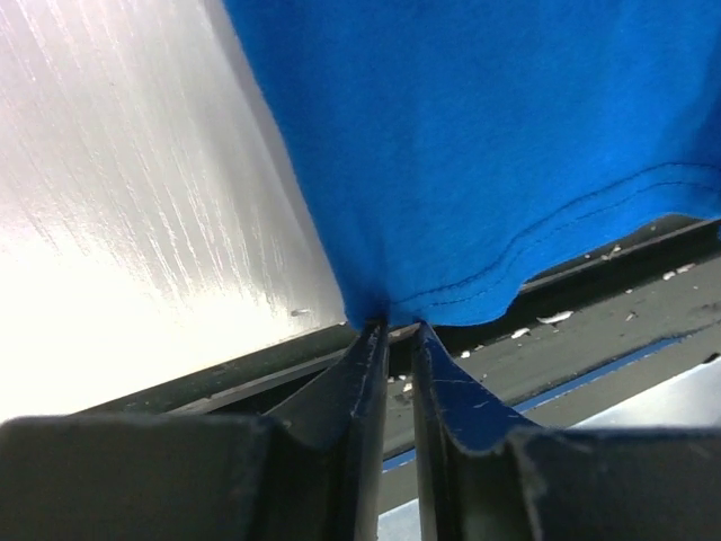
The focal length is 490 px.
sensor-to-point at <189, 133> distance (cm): 8.9
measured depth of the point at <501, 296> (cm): 14.9
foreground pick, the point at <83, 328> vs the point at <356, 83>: point at <356, 83>
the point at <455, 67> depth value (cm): 9.4
